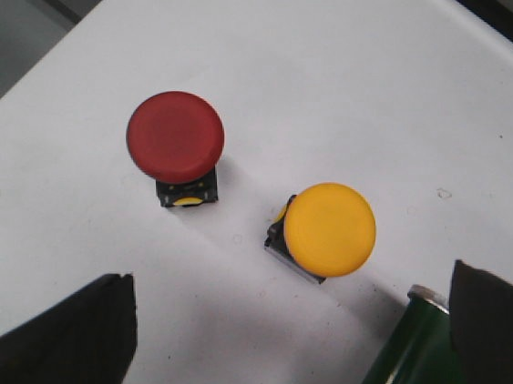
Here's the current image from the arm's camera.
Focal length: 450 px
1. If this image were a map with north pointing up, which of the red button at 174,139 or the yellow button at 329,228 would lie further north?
the red button
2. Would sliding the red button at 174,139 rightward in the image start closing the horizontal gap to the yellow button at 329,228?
yes
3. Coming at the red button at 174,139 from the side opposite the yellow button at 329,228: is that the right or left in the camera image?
left
